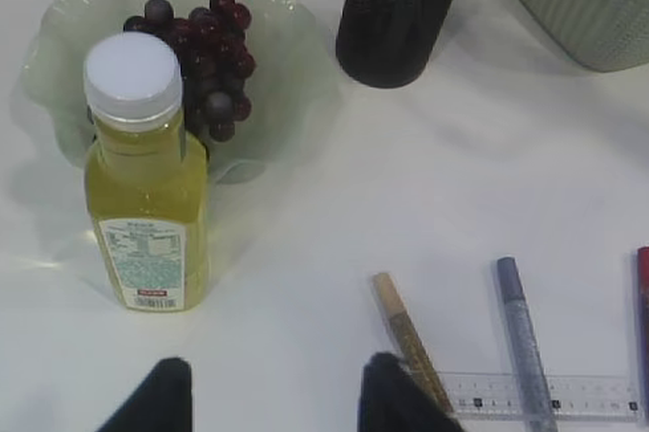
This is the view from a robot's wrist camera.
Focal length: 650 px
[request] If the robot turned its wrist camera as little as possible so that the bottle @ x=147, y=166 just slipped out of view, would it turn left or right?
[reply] right
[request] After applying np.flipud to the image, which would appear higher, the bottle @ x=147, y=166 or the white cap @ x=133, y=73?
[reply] the bottle
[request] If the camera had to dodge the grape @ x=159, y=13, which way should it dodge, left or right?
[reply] right
